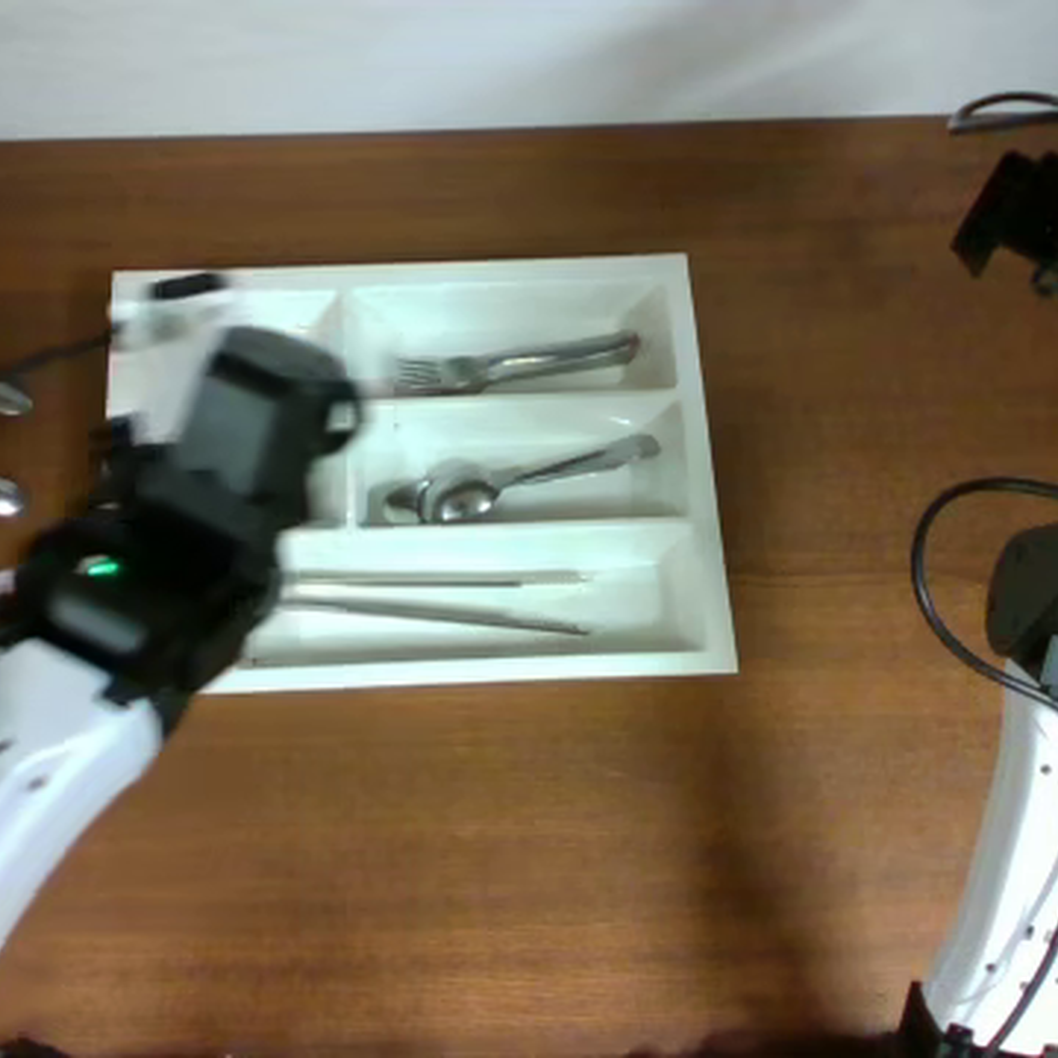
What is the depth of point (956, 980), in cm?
68.8
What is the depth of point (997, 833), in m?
0.679
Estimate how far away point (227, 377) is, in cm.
51.3
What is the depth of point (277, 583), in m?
0.570
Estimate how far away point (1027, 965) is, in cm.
67.0
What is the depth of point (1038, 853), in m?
0.658
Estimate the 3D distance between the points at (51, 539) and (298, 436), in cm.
10.4
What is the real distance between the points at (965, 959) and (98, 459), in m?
0.503
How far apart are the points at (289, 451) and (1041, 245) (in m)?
0.484
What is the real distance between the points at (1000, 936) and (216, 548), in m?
0.439
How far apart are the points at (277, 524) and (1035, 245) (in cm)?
48.9
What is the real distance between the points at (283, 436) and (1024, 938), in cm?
44.7
